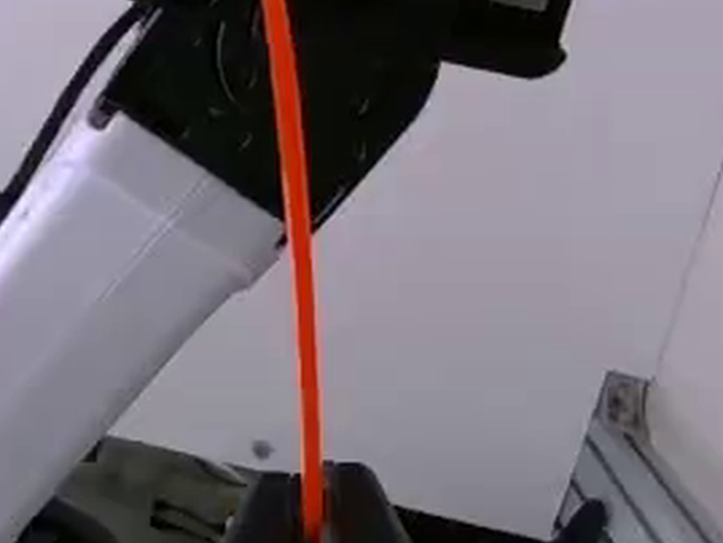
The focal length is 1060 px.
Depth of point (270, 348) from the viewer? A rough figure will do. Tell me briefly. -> 86 centimetres, roughly.
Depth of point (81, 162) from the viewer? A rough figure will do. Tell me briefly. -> 24 centimetres, roughly.
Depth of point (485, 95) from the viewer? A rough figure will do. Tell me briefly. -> 82 centimetres, roughly.
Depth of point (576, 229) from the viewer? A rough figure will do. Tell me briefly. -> 85 centimetres, roughly.
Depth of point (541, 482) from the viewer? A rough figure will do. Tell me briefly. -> 91 centimetres, roughly.
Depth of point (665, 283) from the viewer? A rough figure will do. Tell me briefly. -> 87 centimetres, roughly.
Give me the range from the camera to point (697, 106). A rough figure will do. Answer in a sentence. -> Point (697, 106) sits about 83 centimetres away.
